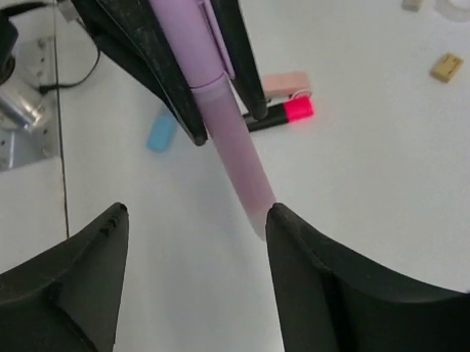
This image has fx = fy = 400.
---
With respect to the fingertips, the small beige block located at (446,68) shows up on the right side of the frame.
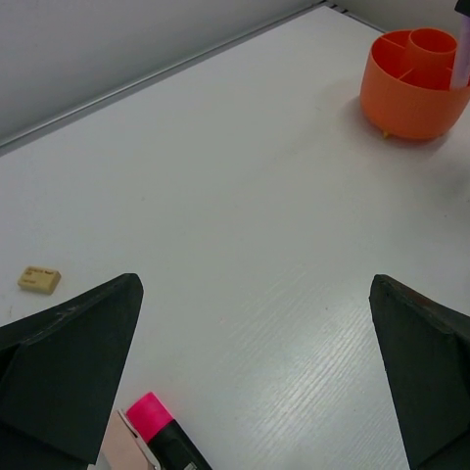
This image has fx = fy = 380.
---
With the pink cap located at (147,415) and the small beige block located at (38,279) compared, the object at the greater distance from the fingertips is the small beige block.
